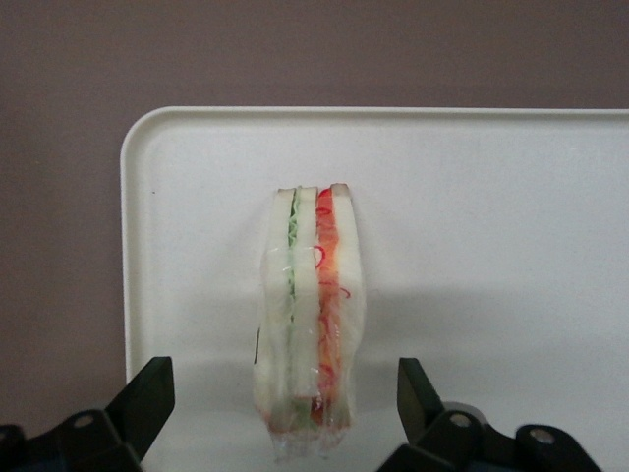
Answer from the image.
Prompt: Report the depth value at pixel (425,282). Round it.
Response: Maybe 26 cm.

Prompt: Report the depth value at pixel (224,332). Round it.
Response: Maybe 25 cm.

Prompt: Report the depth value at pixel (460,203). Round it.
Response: Maybe 26 cm.

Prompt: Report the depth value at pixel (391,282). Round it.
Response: Maybe 26 cm.

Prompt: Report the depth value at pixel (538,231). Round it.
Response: Maybe 26 cm.

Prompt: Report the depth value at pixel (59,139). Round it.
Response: Maybe 25 cm.

